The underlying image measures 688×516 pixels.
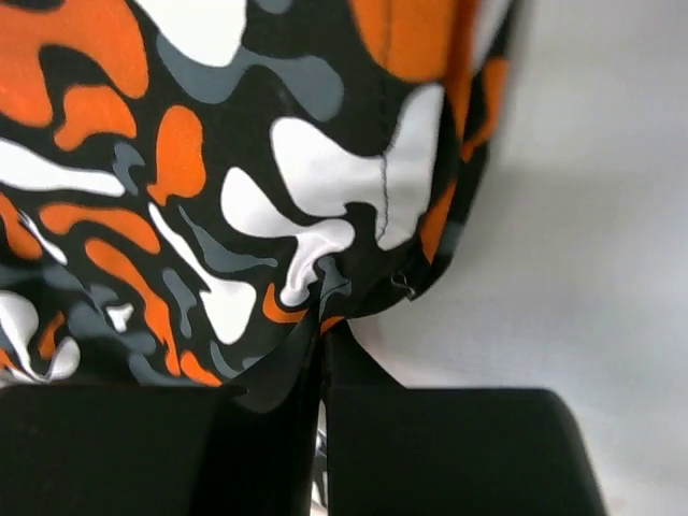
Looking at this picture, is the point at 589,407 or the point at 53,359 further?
the point at 53,359

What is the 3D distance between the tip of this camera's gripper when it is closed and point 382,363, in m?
0.03

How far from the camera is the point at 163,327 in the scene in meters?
0.20

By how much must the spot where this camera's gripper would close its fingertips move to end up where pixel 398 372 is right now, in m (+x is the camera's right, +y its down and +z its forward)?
(0.026, 0.024, 0.010)

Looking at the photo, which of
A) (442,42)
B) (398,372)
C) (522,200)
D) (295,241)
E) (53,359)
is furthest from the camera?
(53,359)

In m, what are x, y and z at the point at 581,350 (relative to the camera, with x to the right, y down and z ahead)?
(0.068, 0.024, 0.119)

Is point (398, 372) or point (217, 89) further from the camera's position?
point (398, 372)

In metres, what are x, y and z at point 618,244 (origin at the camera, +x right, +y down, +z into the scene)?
(0.063, -0.005, 0.095)

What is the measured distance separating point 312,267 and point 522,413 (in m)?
0.10

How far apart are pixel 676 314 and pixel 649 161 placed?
0.139ft

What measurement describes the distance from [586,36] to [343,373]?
0.252 feet

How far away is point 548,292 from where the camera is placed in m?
0.11

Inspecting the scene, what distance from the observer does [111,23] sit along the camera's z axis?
0.10 m

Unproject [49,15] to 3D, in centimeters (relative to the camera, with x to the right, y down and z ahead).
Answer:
(-8.0, -6.8, 11.1)

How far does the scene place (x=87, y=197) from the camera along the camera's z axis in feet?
0.52

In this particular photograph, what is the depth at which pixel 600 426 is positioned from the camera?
13.6 cm

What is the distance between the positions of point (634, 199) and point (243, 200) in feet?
0.32

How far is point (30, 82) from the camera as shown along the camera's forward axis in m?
0.13

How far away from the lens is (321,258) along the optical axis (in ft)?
0.39

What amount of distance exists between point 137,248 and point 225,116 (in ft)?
0.28

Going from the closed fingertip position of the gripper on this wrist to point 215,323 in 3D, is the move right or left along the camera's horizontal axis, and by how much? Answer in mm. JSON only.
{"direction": "left", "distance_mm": 47}

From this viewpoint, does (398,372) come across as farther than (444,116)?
Yes

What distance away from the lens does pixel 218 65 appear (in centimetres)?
9.9

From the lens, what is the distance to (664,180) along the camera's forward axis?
84 millimetres

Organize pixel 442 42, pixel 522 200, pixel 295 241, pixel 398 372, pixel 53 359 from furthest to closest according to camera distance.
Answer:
pixel 53 359 > pixel 398 372 > pixel 295 241 > pixel 522 200 > pixel 442 42

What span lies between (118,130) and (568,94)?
0.414 feet

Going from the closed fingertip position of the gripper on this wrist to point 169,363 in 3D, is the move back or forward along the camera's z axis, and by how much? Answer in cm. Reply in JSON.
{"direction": "forward", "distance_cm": 6.2}
